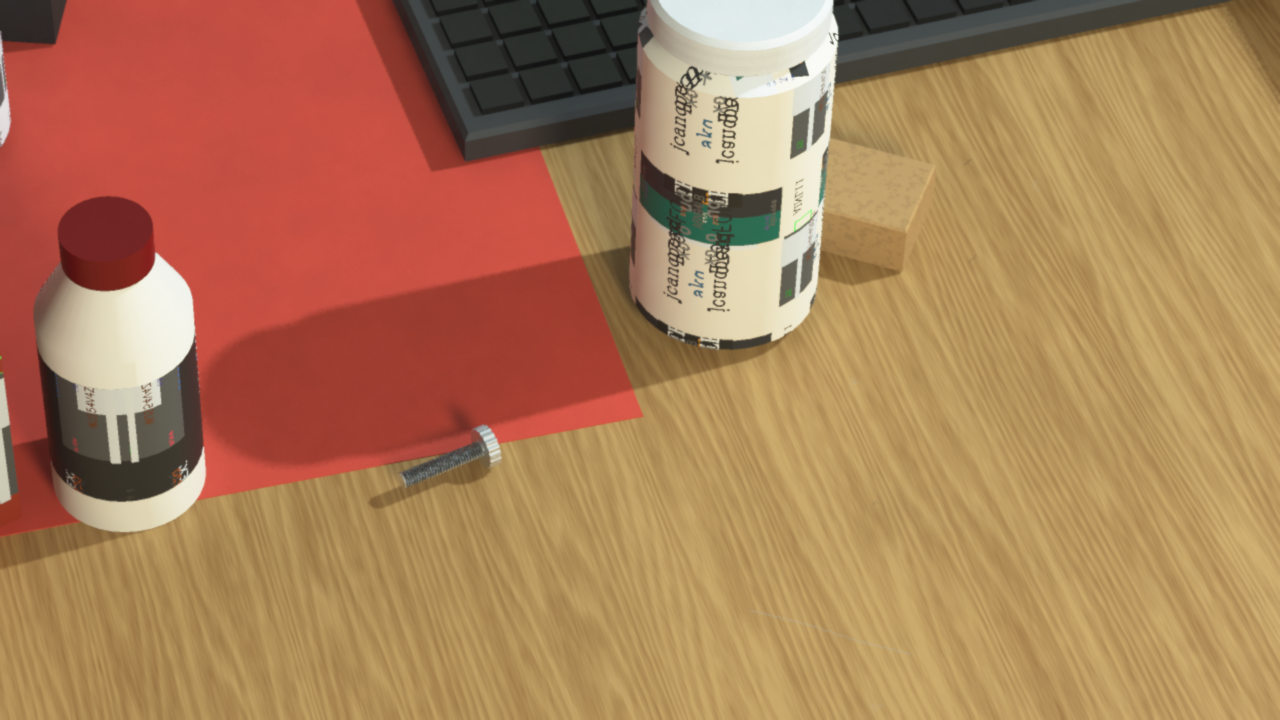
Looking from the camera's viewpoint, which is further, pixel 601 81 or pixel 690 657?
pixel 601 81

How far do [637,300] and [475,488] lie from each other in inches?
3.87

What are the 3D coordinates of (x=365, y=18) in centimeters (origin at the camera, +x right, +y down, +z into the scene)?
(-10.4, -13.0, 147.4)

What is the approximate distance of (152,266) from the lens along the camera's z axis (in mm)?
1231

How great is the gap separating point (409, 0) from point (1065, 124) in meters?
0.250

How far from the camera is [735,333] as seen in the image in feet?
4.407

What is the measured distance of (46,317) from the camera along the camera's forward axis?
1.239 m

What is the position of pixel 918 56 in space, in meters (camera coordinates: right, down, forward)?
(0.105, -0.114, 1.457)

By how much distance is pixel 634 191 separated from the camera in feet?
4.371

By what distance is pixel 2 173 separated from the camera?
1409 millimetres

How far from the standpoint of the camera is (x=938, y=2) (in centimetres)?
146.4

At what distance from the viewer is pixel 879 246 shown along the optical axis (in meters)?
1.381

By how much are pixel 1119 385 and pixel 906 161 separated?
117 millimetres

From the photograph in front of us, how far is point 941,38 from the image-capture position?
57.30 inches

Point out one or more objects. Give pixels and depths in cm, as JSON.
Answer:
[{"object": "bottle", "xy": [119, 372], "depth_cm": 123.6}]

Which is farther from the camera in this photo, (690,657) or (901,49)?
(901,49)

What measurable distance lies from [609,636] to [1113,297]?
0.790 feet
